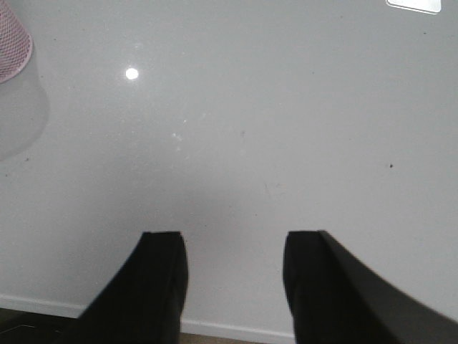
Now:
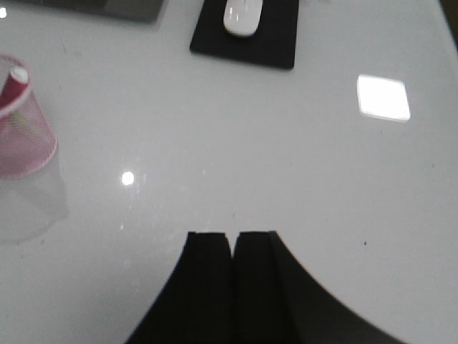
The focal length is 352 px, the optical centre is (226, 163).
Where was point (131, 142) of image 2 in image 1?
[121, 42]
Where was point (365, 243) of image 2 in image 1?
[391, 166]
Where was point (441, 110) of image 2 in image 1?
out of view
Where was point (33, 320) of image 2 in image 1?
[26, 244]
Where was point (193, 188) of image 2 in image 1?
[196, 100]
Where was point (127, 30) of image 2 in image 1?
out of view
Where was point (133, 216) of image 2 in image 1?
[127, 132]
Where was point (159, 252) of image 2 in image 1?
[159, 174]
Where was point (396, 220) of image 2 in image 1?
[428, 139]
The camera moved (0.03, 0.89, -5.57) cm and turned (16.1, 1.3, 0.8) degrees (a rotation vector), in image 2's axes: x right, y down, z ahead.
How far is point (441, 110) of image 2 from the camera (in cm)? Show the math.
Match in image 1: out of view, so can't triangulate
Depth by eye ≈ 53.5 cm
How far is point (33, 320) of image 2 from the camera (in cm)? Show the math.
Match in image 1: (26, 244)
Lens distortion: small
Without the rotation = (26, 244) rotated by (-16.1, -1.3, -0.8) degrees = (-7, 364)
Parallax in y = 364 − 320 = 44 px
Pixels from centre = 364 − 163 = 201 px
Depth = (focal length × move down − pixels from centre × move ahead) ÷ parallax = (352 × 0.89 − 201 × (-5.57)) ÷ 44 = (313.28 − (-1119.57)) ÷ 44 = 1432.85 ÷ 44 = 32.6 cm
